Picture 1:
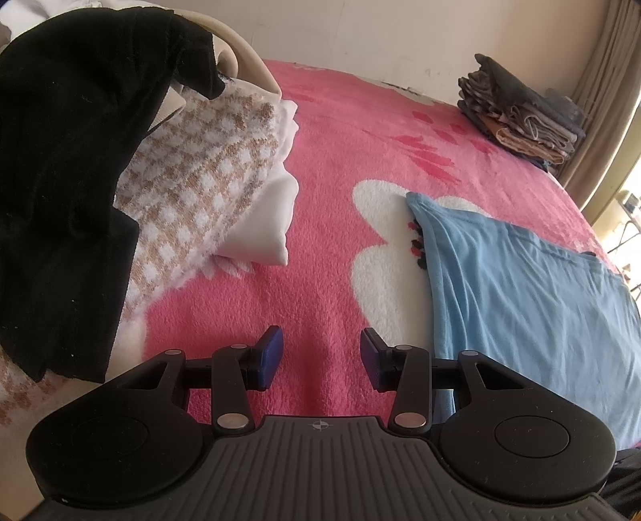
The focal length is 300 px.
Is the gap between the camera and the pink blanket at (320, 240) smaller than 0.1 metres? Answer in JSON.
{"result": false}
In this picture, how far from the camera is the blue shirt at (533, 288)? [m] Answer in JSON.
{"result_m": 0.249}
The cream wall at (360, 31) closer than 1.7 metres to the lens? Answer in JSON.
{"result": true}
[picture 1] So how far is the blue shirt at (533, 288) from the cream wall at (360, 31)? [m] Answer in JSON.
{"result_m": 1.329}
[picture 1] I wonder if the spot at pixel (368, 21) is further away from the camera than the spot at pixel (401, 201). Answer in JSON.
{"result": true}
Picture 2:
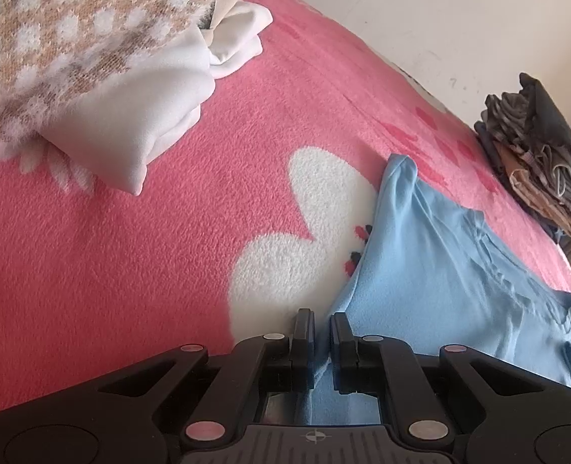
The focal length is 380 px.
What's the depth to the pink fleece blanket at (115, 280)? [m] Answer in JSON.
{"result_m": 0.116}
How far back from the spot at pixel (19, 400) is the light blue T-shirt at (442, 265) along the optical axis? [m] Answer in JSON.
{"result_m": 0.166}
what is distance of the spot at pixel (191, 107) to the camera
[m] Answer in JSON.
{"result_m": 0.139}
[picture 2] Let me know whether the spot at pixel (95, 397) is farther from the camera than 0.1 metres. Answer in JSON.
{"result": false}
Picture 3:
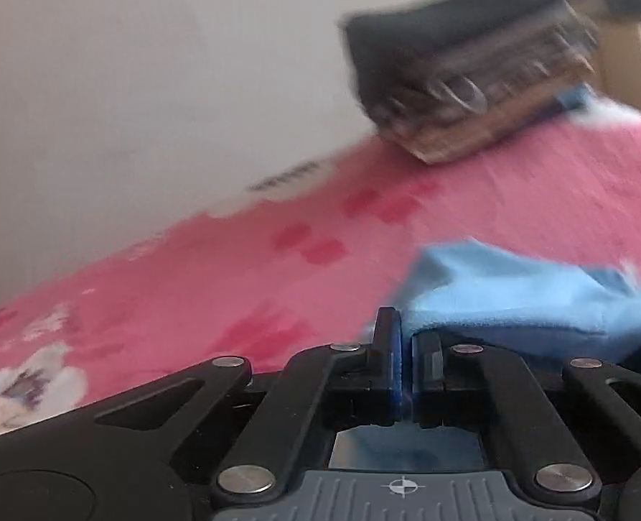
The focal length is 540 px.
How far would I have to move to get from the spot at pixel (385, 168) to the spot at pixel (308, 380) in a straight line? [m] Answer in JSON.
{"result_m": 0.571}
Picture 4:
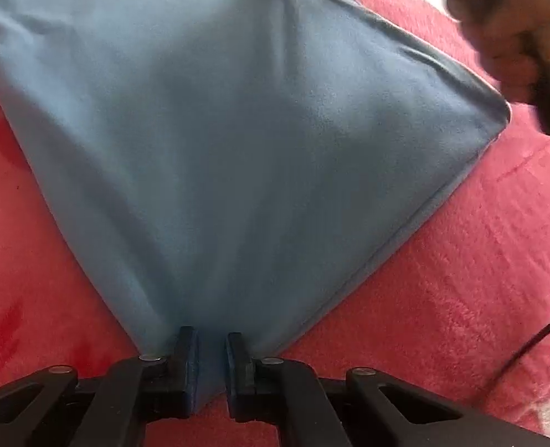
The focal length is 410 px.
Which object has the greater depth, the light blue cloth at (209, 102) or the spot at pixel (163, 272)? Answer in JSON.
{"result": "light blue cloth at (209, 102)"}
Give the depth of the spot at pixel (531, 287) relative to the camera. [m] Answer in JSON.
{"result_m": 0.204}
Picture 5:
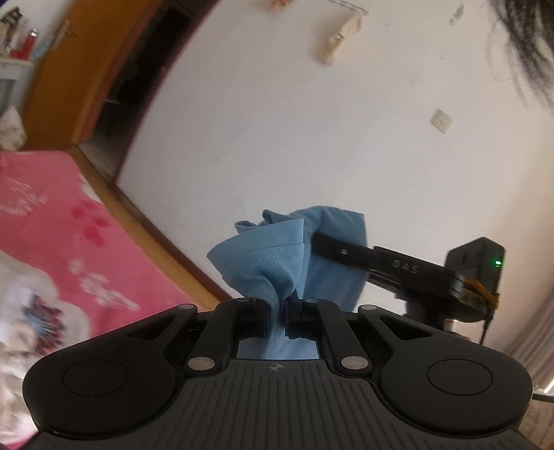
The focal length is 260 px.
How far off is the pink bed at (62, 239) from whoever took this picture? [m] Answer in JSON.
{"result_m": 0.447}
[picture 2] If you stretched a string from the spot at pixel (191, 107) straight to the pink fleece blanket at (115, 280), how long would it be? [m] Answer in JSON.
{"result_m": 0.071}
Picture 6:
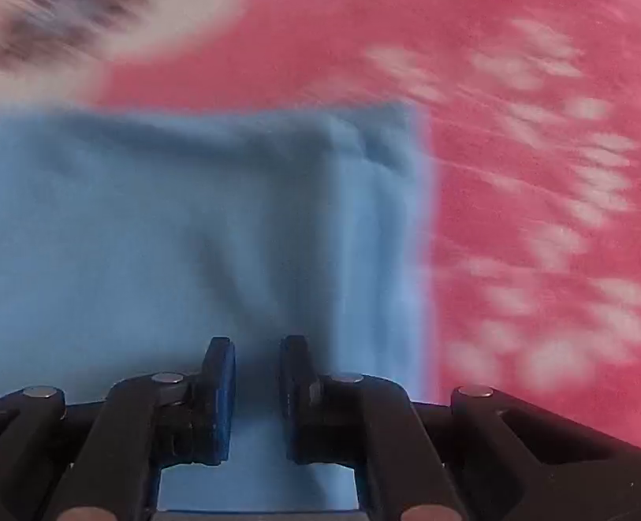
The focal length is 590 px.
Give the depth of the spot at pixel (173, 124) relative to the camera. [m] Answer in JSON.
{"result_m": 0.231}
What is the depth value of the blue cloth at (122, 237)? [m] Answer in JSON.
{"result_m": 0.207}
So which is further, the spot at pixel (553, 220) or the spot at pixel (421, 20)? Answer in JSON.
{"result": "spot at pixel (421, 20)"}
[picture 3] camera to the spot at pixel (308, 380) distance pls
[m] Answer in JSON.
{"result_m": 0.094}
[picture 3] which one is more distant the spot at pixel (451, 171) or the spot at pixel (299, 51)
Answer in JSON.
{"result": "spot at pixel (299, 51)"}
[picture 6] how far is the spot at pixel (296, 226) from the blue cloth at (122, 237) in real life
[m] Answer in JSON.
{"result_m": 0.065}
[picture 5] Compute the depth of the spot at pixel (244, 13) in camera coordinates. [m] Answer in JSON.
{"result_m": 1.070}
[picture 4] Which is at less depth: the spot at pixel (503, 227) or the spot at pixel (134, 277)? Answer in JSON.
{"result": "spot at pixel (134, 277)"}
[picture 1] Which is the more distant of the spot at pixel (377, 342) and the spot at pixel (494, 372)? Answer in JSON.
{"result": "spot at pixel (377, 342)"}
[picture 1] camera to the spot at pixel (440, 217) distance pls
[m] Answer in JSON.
{"result_m": 0.261}
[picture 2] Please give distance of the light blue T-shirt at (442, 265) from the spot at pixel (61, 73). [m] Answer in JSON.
{"result_m": 0.241}
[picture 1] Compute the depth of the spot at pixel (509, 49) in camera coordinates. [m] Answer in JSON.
{"result_m": 0.990}
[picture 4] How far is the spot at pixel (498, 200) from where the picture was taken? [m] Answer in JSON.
{"result_m": 0.221}
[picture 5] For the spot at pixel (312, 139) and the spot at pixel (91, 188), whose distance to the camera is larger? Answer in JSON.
{"result": "spot at pixel (312, 139)"}
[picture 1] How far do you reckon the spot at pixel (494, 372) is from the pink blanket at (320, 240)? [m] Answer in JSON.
{"result_m": 0.164}
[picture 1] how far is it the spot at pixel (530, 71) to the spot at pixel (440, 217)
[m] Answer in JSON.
{"result_m": 1.594}
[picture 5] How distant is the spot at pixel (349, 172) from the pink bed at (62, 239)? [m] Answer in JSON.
{"result_m": 1.084}
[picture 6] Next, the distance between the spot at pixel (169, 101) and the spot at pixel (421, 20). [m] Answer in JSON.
{"result_m": 0.147}
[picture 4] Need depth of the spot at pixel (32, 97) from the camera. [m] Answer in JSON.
{"result_m": 0.158}
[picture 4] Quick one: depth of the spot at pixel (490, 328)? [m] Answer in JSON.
{"result_m": 0.187}
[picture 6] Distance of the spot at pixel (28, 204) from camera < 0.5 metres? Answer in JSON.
{"result": true}
